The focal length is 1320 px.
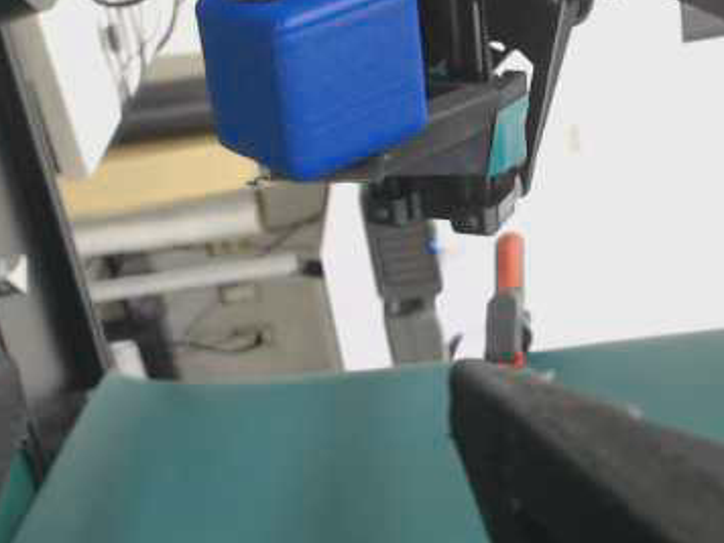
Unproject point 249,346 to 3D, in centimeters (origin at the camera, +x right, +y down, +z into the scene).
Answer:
(-19.8, 13.2, 231.8)

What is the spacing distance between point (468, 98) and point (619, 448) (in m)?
0.256

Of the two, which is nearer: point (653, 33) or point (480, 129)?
point (480, 129)

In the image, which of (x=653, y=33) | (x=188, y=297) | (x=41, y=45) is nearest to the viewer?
(x=41, y=45)

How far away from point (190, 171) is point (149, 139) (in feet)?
0.260

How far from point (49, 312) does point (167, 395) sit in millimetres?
105

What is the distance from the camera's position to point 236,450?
0.862 m

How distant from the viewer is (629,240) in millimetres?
2852

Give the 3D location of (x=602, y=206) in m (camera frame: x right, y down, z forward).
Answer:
(0.503, -0.135, 2.827)

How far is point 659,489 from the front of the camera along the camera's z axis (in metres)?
0.105

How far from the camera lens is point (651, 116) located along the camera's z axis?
277.4 centimetres

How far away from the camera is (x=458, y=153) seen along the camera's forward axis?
14.61 inches

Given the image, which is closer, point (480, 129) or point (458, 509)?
point (480, 129)

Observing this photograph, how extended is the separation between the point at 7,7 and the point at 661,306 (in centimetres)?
235.6

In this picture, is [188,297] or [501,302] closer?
[501,302]

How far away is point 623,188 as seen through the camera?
281.7 cm

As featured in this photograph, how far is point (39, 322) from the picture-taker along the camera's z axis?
886 mm

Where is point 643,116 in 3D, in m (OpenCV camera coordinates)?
(0.573, -0.315, 2.773)

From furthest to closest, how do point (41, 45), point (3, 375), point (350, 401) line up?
point (41, 45) → point (350, 401) → point (3, 375)

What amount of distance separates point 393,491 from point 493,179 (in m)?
0.437

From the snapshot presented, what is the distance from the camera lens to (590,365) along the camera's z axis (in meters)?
0.893

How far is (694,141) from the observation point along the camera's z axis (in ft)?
9.162

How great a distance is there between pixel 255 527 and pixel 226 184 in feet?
4.165
